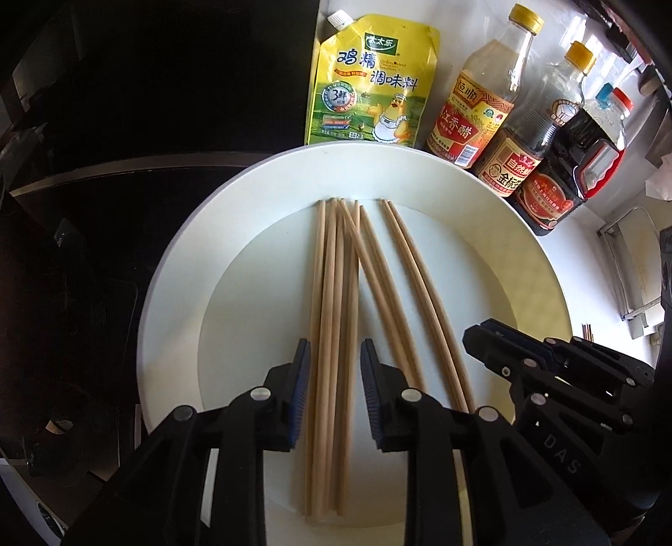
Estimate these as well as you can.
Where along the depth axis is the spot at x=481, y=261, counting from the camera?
8.4 inches
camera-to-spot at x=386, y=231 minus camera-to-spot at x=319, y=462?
2.9 inches
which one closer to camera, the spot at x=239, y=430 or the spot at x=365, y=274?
the spot at x=239, y=430
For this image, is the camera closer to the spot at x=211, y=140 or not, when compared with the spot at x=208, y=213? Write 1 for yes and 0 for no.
0
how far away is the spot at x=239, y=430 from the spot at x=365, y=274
5.6 inches
